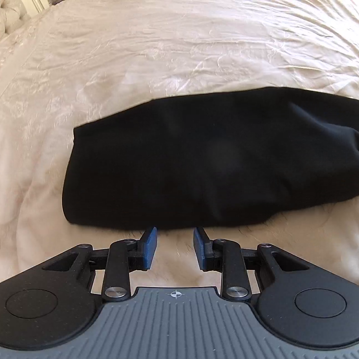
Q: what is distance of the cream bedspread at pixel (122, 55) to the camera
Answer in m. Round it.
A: 0.35 metres
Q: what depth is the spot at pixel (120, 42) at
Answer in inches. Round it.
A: 15 inches
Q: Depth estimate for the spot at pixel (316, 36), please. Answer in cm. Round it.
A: 34 centimetres
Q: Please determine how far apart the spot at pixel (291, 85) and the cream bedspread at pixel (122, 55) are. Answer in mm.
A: 321 millimetres
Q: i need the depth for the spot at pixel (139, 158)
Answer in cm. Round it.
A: 22 centimetres
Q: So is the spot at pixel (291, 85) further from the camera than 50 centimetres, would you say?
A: no
